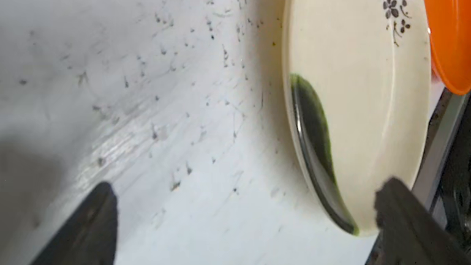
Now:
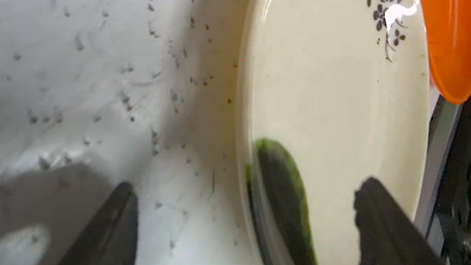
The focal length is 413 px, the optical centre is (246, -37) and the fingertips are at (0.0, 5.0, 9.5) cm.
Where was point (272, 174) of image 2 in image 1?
[305, 105]
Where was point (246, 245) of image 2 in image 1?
[287, 149]
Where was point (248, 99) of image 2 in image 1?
[288, 44]
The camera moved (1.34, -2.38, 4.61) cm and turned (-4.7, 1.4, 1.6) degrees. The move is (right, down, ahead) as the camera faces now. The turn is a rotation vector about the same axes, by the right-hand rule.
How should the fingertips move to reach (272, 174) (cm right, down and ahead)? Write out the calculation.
In image 1: (305, 105)
Lens distortion: small
With the camera's turn undone = (305, 105) rotated by (4.7, -1.4, -1.6) degrees = (297, 66)
Disparity in y = 66 - 174 = -108 px
Pixels from centre = 66 - (-37) = 103 px
Depth = (focal length * move down - pixels from centre * move ahead) / disparity = (413 * (-2.38) - 103 * 4.61) / (-108) = (-982.94 - 474.83) / (-108) = -1457.77 / (-108) = 13.5 cm
Right of the camera: about 0.9 cm
Down from the camera: about 6.4 cm
From the fingertips = (right, down, depth) - fingertips = (0.9, 6.4, 13.5) - (0.0, 5.0, 9.5) = (0.9, 1.4, 4.0) cm
Between the fingers? no
